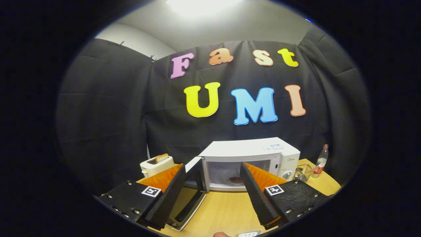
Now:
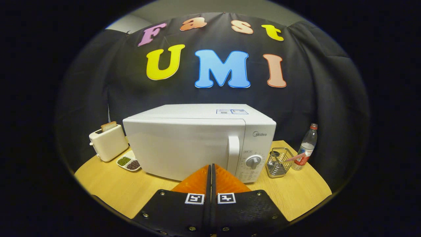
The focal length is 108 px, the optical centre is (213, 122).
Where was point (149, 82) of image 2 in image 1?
[190, 118]
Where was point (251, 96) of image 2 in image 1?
[279, 127]
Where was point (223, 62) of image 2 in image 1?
[254, 100]
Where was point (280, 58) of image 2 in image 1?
[298, 87]
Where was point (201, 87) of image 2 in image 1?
[239, 124]
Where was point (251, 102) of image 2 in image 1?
[279, 132]
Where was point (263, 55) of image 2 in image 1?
[285, 87]
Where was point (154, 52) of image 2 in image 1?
[191, 88]
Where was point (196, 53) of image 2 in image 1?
[232, 92]
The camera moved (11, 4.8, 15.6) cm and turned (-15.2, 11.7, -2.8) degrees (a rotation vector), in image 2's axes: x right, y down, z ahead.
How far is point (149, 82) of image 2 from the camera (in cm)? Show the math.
Same point in image 1: (190, 118)
Lens distortion: too large to triangulate
Depth by eye: about 60.8 cm
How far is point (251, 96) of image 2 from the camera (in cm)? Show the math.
Same point in image 1: (279, 127)
Lens distortion: too large to triangulate
Depth by eye: about 61.5 cm
